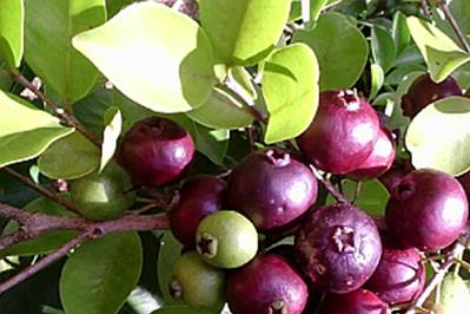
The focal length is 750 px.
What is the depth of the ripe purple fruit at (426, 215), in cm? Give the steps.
Opposite edges: (385, 210), (468, 210)
True span ≈ 2.6 cm
Span in pixels = 468 − 385 = 83 px
Distance from the camera = focal length × true span ÷ span in pixels = 750 × 2.6 ÷ 83 = 23.5 cm
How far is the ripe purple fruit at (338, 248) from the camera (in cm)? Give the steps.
Opposite edges: (338, 203), (338, 293)
True span ≈ 2.6 cm
Span in pixels = 293 − 203 = 90 px
Distance from the camera = focal length × true span ÷ span in pixels = 750 × 2.6 ÷ 90 = 21.7 cm
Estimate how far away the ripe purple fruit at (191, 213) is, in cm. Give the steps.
Opposite edges: (220, 178), (174, 237)
True span ≈ 2.3 cm
Span in pixels = √((220 − 174)² + (237 − 178)²) = 75 px
Distance from the camera = focal length × true span ÷ span in pixels = 750 × 2.3 ÷ 75 = 23.0 cm
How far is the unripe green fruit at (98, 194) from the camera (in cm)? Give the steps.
Opposite edges: (75, 206), (129, 179)
True span ≈ 1.9 cm
Span in pixels = √((129 − 75)² + (206 − 179)²) = 60 px
Distance from the camera = focal length × true span ÷ span in pixels = 750 × 1.9 ÷ 60 = 23.8 cm
